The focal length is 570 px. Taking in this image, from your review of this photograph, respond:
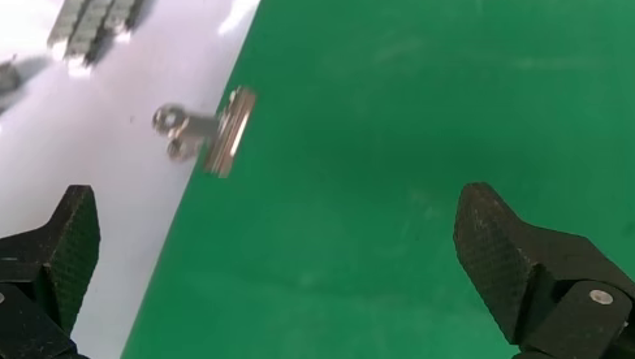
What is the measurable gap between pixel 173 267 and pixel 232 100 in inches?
5.16

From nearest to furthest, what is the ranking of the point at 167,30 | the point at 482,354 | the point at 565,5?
the point at 482,354 → the point at 565,5 → the point at 167,30

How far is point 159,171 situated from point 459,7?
290 millimetres

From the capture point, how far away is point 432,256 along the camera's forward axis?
31.5cm

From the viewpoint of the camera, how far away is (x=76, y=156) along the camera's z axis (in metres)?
0.532

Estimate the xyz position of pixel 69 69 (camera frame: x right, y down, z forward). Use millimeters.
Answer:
(-282, -125, 609)

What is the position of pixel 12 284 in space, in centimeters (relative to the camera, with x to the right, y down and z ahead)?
(-6.2, 2.1, 10.7)

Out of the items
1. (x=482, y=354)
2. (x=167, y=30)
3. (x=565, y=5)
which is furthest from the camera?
(x=167, y=30)

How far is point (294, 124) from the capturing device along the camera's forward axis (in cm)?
38.2

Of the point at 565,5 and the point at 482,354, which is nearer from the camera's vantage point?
the point at 482,354

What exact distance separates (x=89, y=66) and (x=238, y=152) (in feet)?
1.100

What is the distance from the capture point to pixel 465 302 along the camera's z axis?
0.981ft

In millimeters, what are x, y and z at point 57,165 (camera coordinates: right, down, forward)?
(-256, -13, 529)

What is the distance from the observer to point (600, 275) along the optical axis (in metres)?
0.122

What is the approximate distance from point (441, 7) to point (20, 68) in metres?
0.477

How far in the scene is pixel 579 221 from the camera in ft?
1.065

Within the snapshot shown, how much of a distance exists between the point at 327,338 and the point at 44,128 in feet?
1.371

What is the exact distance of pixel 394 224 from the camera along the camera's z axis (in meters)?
0.329

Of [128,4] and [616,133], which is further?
[128,4]

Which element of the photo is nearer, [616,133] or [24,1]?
[616,133]

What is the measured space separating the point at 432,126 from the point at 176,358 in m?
0.209

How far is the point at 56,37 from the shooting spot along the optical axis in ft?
2.048

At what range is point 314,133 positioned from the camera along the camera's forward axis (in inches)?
14.79
